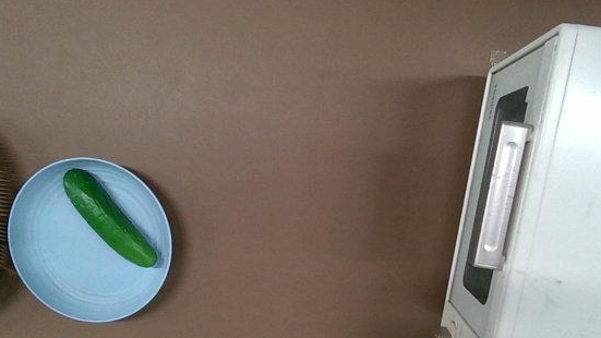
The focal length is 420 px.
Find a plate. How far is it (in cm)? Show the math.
Position in the image: (67, 265)
Edge pixels: (82, 158), (97, 322)
Span in the image = sqrt((97 - 82)^2 + (322 - 158)^2) = 165 px
Physical span ≈ 22.8 cm
Distance from the camera = focal length * physical span / span in the image = 420 * 22.8 / 165 = 58.0 cm
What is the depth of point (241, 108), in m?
0.56
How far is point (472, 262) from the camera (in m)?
0.40
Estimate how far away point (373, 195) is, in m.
0.57
